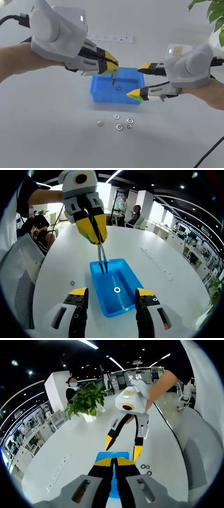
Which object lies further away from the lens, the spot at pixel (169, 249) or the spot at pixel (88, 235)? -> As for the spot at pixel (169, 249) and the spot at pixel (88, 235), the farther away is the spot at pixel (169, 249).
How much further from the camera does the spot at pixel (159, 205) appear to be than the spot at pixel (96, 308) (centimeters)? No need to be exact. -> The spot at pixel (159, 205) is more remote from the camera than the spot at pixel (96, 308) by 329 centimeters.
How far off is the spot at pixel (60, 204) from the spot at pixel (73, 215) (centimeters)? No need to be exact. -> The Euclidean distance from the spot at pixel (73, 215) to the spot at pixel (60, 204) measures 460 centimeters.
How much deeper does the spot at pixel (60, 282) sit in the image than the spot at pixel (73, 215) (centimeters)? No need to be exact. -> The difference in camera distance, the spot at pixel (60, 282) minus the spot at pixel (73, 215), is 9 centimeters.
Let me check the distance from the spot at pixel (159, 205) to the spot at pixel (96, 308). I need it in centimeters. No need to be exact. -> The distance of the spot at pixel (159, 205) from the spot at pixel (96, 308) is about 587 centimeters.
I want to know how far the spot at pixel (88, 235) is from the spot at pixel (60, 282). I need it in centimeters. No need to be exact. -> The spot at pixel (88, 235) and the spot at pixel (60, 282) sit about 20 centimeters from each other.
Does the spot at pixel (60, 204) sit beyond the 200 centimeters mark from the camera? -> yes
